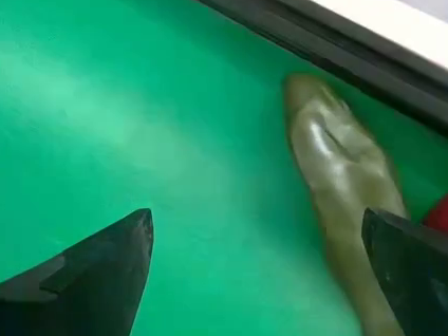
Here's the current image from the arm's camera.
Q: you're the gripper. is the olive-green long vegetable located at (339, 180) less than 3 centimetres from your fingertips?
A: nope
